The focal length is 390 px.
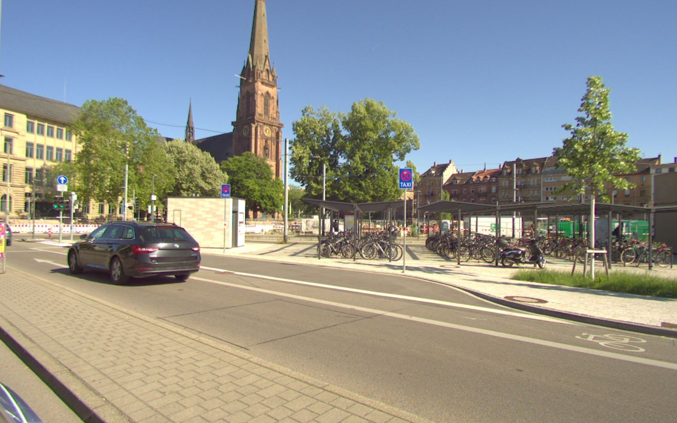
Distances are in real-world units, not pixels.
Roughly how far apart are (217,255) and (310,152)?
46322mm

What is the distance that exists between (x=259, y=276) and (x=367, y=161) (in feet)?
160

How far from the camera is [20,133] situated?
65553mm

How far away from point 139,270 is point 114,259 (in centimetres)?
111

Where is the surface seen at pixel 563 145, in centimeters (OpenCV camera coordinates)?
(688, -197, 1226)

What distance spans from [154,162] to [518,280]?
68242mm

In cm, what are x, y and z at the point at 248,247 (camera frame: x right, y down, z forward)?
(-578, 221, 2517)

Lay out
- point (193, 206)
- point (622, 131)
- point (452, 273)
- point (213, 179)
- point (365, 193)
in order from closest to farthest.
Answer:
point (622, 131), point (452, 273), point (193, 206), point (365, 193), point (213, 179)

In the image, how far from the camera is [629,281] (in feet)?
34.0

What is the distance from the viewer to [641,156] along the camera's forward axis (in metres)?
11.8

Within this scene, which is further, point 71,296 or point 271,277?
point 271,277

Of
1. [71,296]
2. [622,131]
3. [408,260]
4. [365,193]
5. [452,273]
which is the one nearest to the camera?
[71,296]

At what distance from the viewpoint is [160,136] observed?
6645 cm

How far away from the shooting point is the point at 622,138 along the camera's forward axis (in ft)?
35.8

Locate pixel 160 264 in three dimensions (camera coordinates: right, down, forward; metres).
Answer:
(-3.96, 1.15, 8.66)

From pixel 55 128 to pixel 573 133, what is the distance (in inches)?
3368

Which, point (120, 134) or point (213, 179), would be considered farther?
point (213, 179)

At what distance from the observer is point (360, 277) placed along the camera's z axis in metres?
11.3

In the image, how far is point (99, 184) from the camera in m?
57.8

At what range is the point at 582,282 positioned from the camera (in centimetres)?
1095

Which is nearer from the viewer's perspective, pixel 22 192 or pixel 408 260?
pixel 408 260

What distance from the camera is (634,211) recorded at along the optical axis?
657 inches

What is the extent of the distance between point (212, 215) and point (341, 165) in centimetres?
4306
